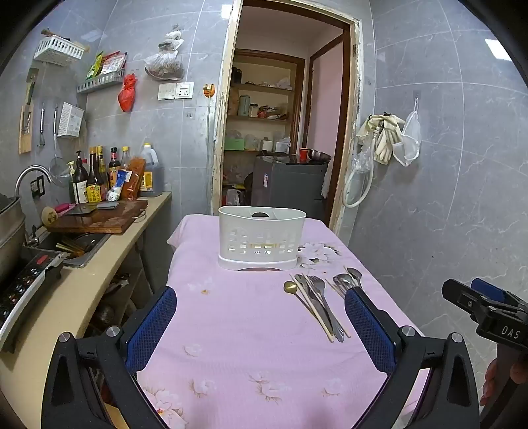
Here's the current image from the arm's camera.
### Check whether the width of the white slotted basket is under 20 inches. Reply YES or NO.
YES

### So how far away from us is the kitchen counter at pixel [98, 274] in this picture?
Approx. 13.3 inches

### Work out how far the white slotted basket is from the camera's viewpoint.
Approx. 16.5 inches

